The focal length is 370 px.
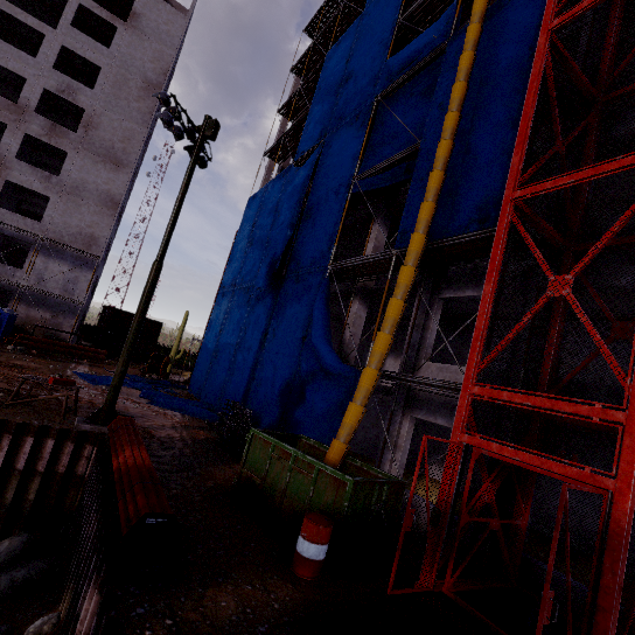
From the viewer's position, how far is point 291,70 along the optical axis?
32527mm

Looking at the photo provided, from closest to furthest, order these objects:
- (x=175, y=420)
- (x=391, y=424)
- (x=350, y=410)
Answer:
(x=350, y=410)
(x=391, y=424)
(x=175, y=420)

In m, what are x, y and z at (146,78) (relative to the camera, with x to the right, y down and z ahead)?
(-15.18, -21.09, 34.17)

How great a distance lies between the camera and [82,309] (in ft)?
103

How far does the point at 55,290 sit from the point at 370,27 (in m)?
29.1

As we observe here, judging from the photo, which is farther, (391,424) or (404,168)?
(404,168)

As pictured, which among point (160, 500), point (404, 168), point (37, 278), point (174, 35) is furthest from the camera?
point (174, 35)

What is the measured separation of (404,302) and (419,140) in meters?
6.57

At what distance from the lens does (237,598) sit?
17.0ft

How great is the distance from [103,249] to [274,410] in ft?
83.8

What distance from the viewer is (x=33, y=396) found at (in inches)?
531

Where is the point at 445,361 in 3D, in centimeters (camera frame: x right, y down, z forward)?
(565, 198, 1640)

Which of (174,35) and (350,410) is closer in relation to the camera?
(350,410)

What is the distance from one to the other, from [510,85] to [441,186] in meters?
3.04

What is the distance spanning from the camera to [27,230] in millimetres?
28224

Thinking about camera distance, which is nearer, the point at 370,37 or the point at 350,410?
the point at 350,410

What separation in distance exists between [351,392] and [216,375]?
45.8 feet

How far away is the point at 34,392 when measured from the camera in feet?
47.0

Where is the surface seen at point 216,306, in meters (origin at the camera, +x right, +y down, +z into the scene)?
(-7.67, -0.75, 28.53)

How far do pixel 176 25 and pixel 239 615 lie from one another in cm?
4510

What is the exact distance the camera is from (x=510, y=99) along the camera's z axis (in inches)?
396

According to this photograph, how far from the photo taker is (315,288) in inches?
625

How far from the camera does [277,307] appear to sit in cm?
1869
